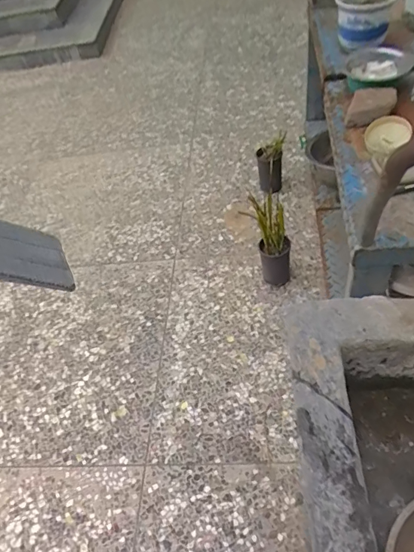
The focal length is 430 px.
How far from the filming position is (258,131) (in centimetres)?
266.2

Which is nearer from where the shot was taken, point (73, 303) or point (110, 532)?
point (110, 532)

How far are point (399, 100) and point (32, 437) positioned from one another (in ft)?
5.006

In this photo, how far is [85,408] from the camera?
1516mm

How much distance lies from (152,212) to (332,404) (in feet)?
5.969

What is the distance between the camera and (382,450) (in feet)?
2.363

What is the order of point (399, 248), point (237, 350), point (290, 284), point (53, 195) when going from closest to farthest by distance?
point (399, 248) < point (237, 350) < point (290, 284) < point (53, 195)

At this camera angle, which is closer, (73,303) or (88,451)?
(88,451)

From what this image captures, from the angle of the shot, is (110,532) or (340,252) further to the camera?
(340,252)

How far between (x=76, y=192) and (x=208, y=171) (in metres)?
0.788

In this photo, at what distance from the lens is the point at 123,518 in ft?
4.039

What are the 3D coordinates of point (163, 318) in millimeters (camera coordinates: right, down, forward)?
(-176, 178, 1772)

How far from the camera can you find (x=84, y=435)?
1.444 meters

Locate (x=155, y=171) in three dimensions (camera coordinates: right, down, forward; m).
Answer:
(-0.295, -0.601, 2.645)

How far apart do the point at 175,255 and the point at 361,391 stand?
4.434 ft

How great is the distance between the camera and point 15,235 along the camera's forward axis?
73.3cm

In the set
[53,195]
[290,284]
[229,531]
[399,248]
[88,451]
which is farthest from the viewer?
[53,195]

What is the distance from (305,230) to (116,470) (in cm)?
129.5

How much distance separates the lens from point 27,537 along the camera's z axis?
48.43 inches

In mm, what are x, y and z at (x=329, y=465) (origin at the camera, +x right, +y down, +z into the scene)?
(169, 261, 559)

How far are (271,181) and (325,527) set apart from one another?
71.44 inches

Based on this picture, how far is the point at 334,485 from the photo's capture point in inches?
21.23

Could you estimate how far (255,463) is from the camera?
127.5 centimetres
